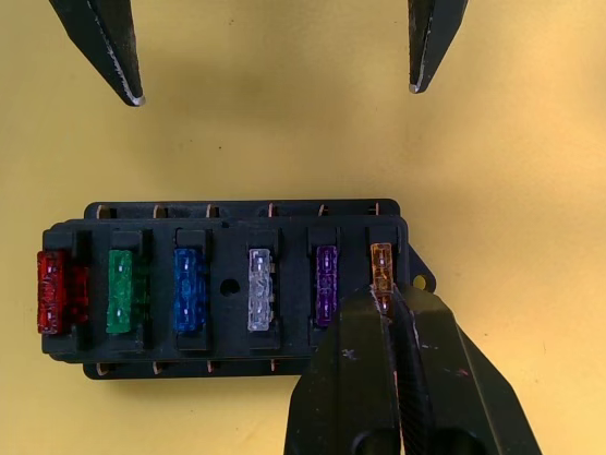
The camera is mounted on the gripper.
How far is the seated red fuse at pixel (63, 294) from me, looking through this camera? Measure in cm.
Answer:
9 centimetres
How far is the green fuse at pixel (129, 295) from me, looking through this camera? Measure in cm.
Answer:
9 centimetres
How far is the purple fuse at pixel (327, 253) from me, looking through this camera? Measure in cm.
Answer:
10 centimetres
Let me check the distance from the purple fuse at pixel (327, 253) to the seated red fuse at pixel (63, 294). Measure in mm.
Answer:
60 millimetres
